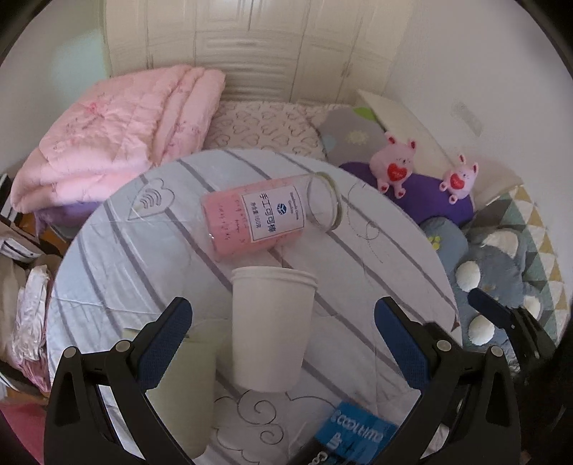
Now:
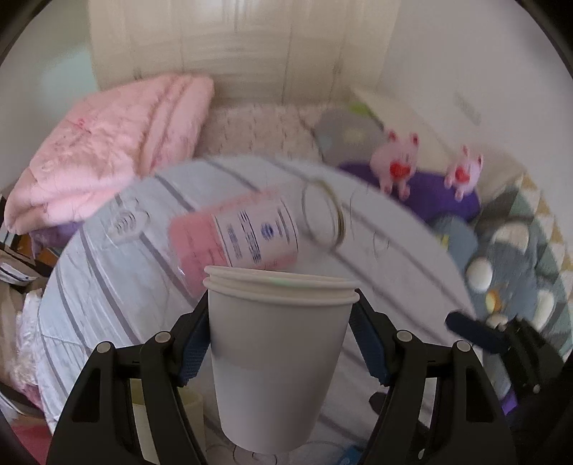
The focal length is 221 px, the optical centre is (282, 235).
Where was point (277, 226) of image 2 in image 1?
[290, 207]
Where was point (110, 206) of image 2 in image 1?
[135, 184]
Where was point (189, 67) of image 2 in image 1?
[202, 59]
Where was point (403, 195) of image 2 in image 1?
[398, 195]
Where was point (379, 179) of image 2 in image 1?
[377, 179]
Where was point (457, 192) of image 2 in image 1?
[451, 197]
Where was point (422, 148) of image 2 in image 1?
[419, 154]
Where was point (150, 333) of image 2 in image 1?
[172, 293]
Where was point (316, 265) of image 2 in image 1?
[316, 244]
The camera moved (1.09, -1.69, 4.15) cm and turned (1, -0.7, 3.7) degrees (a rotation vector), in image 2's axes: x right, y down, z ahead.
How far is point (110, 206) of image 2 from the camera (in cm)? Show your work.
Same point in image 1: (135, 184)
Lens distortion: too large to triangulate
Depth by eye ≈ 21.0 cm
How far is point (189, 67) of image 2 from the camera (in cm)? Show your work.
Same point in image 1: (202, 59)
Lens distortion: too large to triangulate
Depth by eye ≈ 115.4 cm
